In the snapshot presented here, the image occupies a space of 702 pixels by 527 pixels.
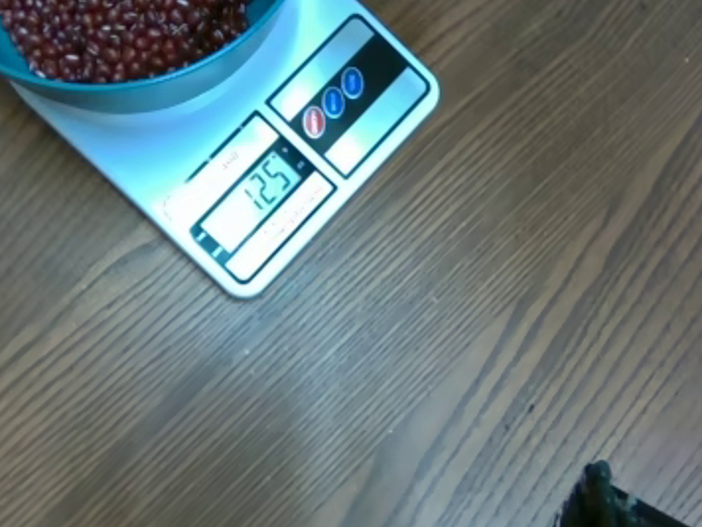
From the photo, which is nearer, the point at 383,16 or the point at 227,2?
the point at 227,2

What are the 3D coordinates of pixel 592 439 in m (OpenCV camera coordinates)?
(0.119, 0.088, 0.333)

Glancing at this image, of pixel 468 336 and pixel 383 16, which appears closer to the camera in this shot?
pixel 468 336

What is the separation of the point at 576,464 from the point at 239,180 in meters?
0.217

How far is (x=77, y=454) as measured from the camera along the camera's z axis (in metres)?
0.291

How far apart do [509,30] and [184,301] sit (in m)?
0.230

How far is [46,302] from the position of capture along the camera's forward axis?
0.301 metres

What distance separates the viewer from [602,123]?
0.365 meters

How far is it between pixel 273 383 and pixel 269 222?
79 mm

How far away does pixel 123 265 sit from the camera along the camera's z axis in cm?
31.1

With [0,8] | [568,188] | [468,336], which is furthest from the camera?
[568,188]

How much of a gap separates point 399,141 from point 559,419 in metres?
0.160

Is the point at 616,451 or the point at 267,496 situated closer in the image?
the point at 267,496

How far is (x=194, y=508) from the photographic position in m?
0.296

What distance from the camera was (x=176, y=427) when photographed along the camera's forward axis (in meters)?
0.301

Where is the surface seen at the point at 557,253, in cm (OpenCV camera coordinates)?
(10.5, -0.5, 34.8)

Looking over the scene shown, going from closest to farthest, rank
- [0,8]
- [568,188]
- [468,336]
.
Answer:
[0,8]
[468,336]
[568,188]

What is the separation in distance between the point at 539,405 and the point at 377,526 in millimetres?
100

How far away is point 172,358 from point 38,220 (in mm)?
99

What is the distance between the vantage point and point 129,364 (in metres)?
0.303

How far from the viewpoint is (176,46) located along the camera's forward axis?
282mm

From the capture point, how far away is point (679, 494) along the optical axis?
33.5 centimetres

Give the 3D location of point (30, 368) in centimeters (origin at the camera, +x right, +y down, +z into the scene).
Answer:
(-15.7, 5.1, 29.4)
